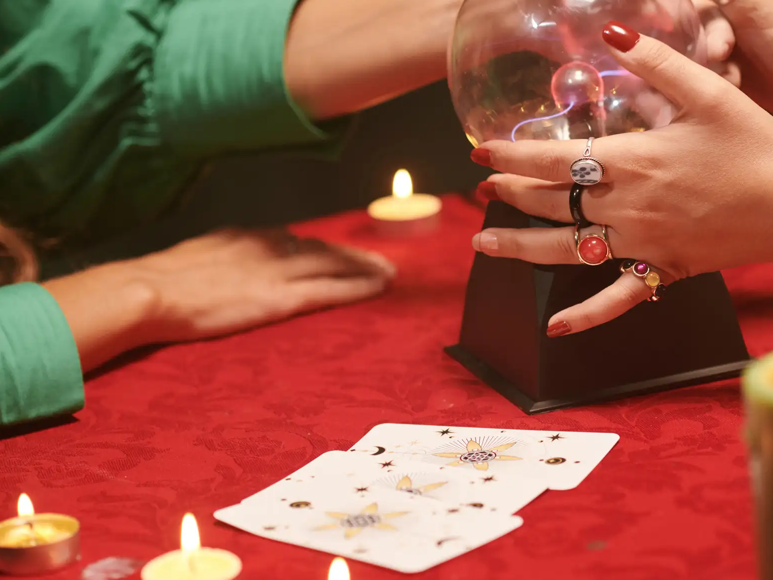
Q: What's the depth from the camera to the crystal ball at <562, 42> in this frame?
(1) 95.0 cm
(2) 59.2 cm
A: (1) 95.0 cm
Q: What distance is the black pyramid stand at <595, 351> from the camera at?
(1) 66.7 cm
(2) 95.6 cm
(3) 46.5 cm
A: (2) 95.6 cm
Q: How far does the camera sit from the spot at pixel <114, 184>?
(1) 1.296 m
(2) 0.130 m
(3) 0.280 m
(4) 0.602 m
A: (1) 1.296 m
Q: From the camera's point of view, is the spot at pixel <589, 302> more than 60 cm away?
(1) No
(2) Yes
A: (2) Yes
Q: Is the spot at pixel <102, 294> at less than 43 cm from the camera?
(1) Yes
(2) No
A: (2) No
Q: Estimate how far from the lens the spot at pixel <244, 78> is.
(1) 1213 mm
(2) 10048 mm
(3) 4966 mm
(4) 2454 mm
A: (1) 1213 mm
